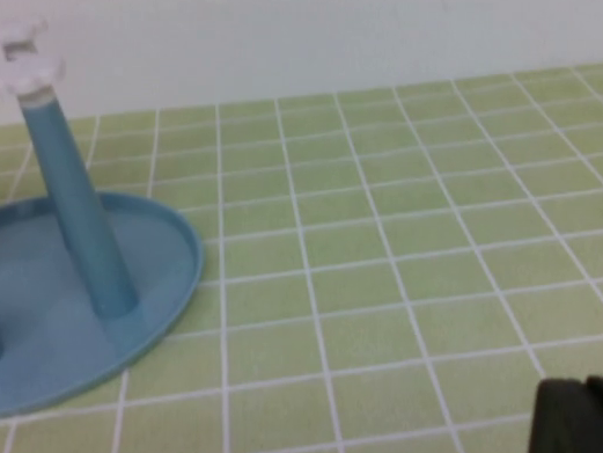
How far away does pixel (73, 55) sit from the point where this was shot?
It's 573 millimetres away.

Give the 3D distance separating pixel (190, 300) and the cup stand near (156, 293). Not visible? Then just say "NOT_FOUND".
About 27 millimetres.

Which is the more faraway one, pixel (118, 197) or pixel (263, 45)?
That's pixel (263, 45).

